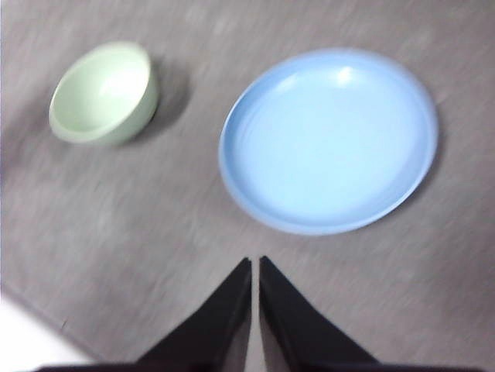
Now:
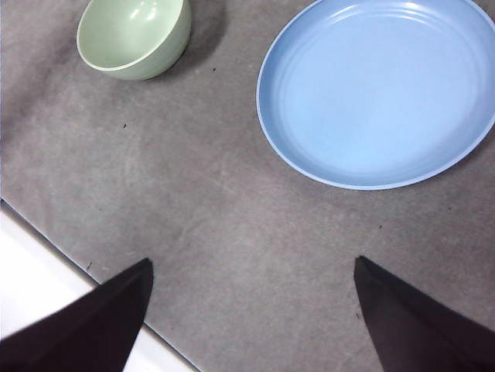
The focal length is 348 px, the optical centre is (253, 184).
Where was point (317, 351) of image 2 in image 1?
out of view
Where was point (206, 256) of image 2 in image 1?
[180, 307]
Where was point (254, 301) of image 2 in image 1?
hidden
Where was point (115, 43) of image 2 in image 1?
[87, 111]
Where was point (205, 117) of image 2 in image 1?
[174, 175]
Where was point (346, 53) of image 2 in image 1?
[296, 115]
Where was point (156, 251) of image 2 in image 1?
[131, 304]
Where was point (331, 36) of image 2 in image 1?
[282, 100]
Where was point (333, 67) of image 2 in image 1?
[286, 126]
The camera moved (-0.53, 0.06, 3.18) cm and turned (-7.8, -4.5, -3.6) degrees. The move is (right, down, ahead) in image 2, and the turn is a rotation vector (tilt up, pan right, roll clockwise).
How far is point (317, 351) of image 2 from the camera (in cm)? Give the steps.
Same point in image 1: out of view, so can't triangulate
Depth ~ 27.0 cm
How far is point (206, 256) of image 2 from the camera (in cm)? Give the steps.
Same point in image 1: (180, 307)
Lens distortion: small
With the camera's turn undone = (180, 307) rotated by (7.8, 4.5, 3.6) degrees = (205, 251)
Disparity in y = 251 - 256 = -5 px, too small to triangulate
Depth ~ 32.3 cm
